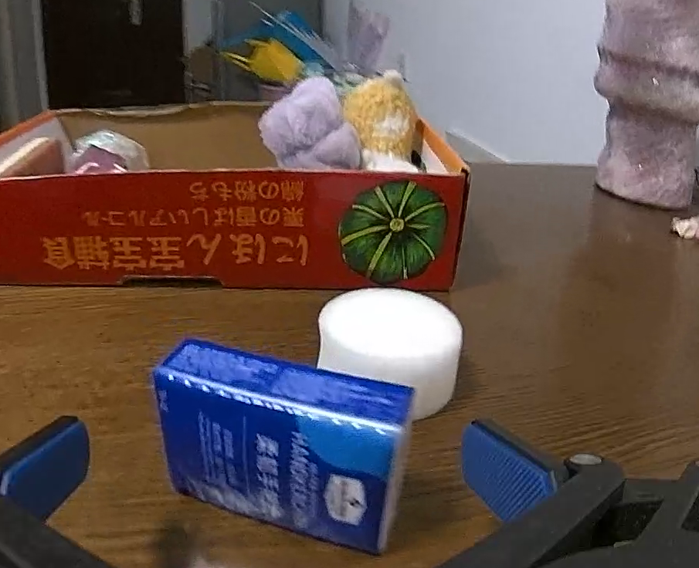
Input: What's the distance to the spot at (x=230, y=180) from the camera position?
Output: 28.9 cm.
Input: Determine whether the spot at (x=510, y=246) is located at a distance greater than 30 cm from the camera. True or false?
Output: True.
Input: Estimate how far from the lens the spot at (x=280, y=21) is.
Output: 235.3 cm.
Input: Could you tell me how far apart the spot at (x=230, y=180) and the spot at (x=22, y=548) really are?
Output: 24.8 cm.
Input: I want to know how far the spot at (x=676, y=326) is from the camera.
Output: 31.0 cm.
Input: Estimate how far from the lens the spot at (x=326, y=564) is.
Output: 16.5 cm.
